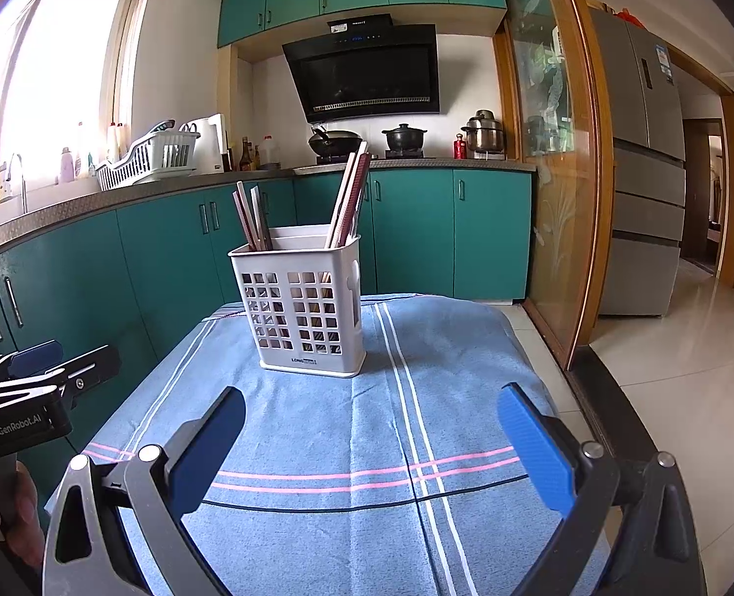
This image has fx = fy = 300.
Distance of the utensil holder near (304,302) from the lens?
A: 32.1 cm
B: 49.3 cm
C: 75.7 cm
D: 20.9 cm
Answer:
A
From this vantage point, how far off is point (301,437)?
A: 26.7 cm
B: 46.7 cm
C: 81.7 cm
Answer:
A
Estimate the camera's range to point (517,67).
A: 244.1 cm
B: 914.8 cm
C: 472.5 cm
D: 126.1 cm
Answer:
D
Compute the depth of point (597,409) in camera coordinates.
A: 41.3 cm
B: 77.5 cm
Answer:
B
